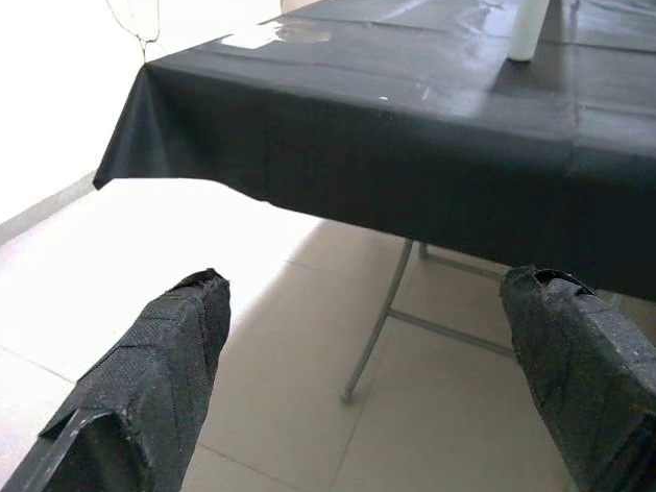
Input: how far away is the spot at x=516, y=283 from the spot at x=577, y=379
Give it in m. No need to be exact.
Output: 0.03
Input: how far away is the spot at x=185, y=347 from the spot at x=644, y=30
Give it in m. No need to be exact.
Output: 0.68
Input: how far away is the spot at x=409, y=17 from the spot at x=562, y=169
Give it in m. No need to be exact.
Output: 0.43
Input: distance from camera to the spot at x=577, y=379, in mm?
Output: 72
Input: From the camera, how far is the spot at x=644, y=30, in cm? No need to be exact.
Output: 52
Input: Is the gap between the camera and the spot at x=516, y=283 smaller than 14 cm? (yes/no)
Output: yes
